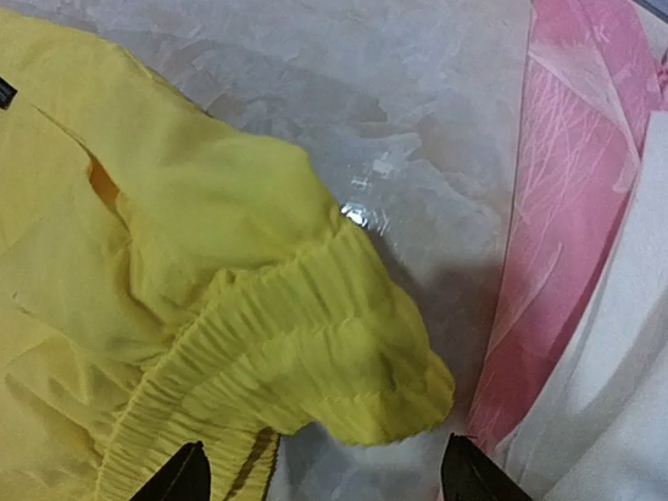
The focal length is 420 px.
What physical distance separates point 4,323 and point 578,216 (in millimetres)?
257

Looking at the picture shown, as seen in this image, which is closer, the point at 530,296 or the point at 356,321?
the point at 356,321

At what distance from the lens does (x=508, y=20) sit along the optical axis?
0.466 feet

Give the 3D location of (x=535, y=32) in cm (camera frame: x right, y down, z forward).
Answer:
(7.5, -8.0, 12.6)

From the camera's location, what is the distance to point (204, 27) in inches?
6.50

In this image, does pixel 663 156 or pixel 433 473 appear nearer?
pixel 663 156

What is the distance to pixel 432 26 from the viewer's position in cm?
14.8

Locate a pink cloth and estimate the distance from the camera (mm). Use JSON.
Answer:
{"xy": [563, 167], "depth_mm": 115}

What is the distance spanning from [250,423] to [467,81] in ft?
0.477

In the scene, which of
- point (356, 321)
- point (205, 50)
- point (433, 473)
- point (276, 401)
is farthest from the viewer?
point (205, 50)

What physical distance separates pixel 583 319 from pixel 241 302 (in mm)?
94

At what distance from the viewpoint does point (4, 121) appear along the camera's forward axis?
18.1 centimetres

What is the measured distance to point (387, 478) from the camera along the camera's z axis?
14.1 centimetres

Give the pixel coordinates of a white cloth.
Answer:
[624, 423]

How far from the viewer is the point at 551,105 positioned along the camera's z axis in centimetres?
11.9

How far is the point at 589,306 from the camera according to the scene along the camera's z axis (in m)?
0.103

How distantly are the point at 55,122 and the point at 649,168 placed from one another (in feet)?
0.812

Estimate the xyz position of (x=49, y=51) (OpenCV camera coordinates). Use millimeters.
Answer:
(-153, -108, 170)

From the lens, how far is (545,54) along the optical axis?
12.1 cm
